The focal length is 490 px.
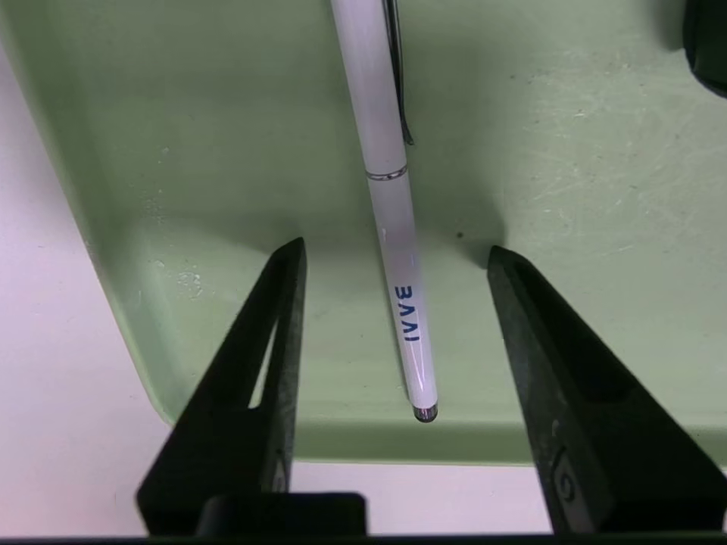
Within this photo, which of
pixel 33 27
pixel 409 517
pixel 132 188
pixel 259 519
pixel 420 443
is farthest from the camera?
pixel 409 517

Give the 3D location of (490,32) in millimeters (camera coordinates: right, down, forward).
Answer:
(25, -47, 95)

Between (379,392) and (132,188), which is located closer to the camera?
(132,188)

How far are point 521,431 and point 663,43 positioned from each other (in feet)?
0.42

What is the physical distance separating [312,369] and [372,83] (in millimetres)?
91

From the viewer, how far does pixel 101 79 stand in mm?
100

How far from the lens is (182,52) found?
97mm

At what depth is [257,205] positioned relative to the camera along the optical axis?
0.390 ft

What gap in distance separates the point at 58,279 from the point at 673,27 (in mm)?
159

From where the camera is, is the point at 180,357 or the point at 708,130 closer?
the point at 708,130

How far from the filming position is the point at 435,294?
0.446ft

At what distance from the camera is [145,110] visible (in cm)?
10.4

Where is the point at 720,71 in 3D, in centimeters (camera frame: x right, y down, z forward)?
(6.1, -3.5, 8.4)

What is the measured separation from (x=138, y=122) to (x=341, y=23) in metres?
0.05

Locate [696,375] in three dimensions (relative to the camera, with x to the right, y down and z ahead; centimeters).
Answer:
(10.7, 3.3, 15.6)

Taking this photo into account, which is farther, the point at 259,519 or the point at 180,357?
the point at 180,357

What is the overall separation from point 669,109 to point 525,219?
3.7 centimetres

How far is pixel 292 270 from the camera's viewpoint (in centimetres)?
12.1

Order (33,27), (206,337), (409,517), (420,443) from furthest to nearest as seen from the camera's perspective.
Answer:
(409,517) → (420,443) → (206,337) → (33,27)

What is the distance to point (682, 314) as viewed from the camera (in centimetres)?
14.0

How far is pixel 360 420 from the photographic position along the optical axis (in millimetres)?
172

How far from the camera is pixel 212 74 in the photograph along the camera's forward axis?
3.94 inches

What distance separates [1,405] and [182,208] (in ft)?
0.38
